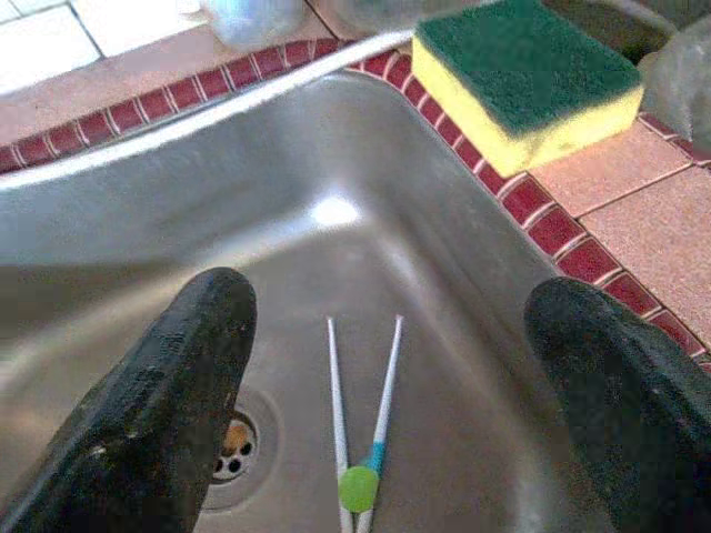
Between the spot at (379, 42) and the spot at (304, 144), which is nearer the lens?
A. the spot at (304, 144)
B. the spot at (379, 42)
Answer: B. the spot at (379, 42)
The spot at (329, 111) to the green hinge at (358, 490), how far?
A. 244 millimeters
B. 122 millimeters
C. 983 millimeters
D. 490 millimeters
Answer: A. 244 millimeters
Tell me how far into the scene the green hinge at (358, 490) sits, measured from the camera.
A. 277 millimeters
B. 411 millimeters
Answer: A. 277 millimeters
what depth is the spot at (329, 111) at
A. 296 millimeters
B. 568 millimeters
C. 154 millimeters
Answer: A. 296 millimeters
